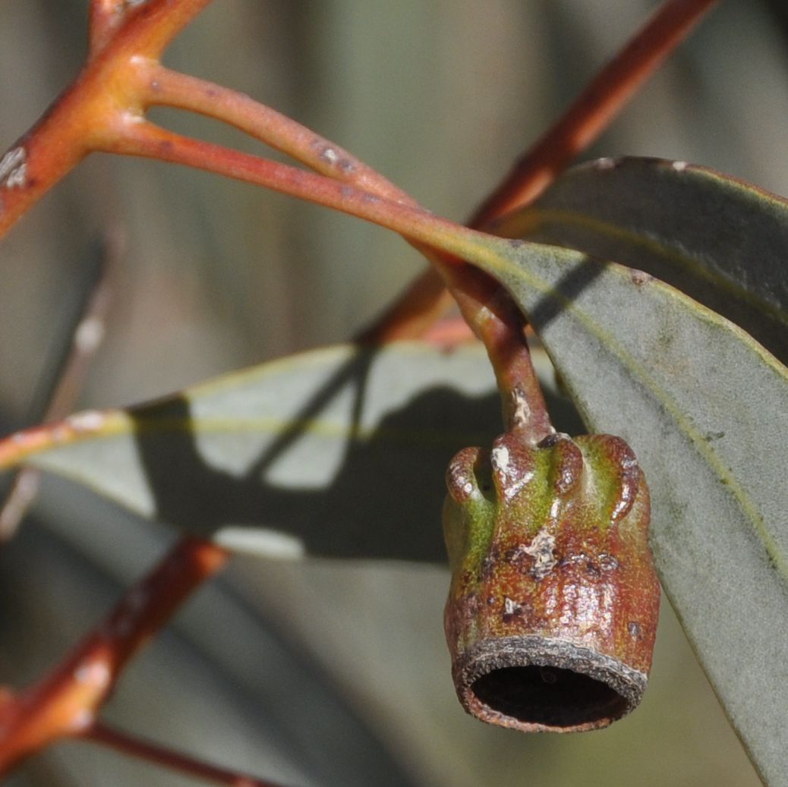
What is the distance between the camera and the eucalyptus gum nut in centimeters? 8.4 cm
Range to point [720, 226] in centimeters? 9.6 cm
What's the distance from my viewpoint to point [628, 512] in centimeters? 8.7 cm
depth of point [735, 414]
Give it in centimeters. 9.0 cm
depth of point [687, 253]
Give it in centimeters. 9.8 cm
